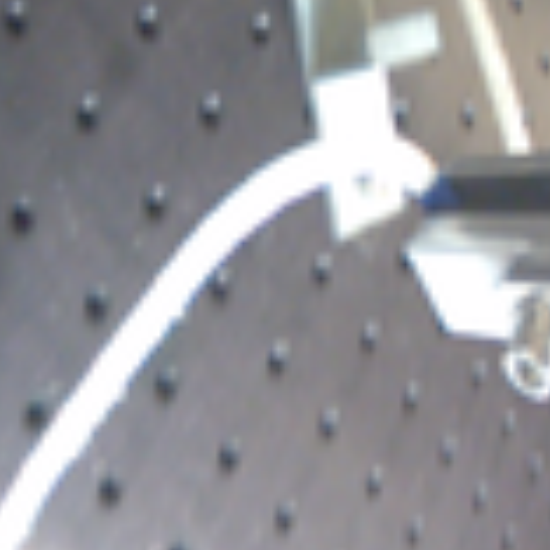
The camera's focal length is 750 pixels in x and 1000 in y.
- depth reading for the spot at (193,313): 194 mm
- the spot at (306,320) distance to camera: 215 mm
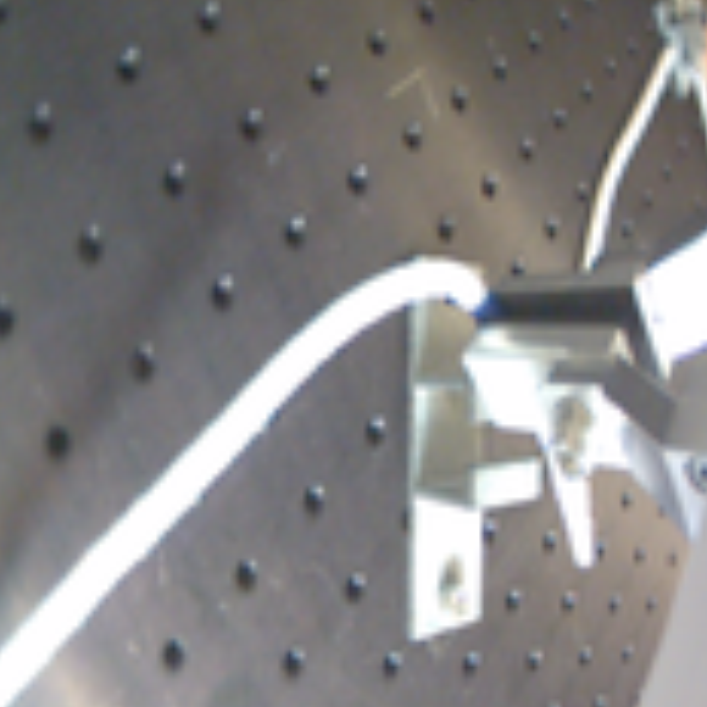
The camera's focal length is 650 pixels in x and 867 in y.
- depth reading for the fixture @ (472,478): 172 mm
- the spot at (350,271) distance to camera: 183 mm
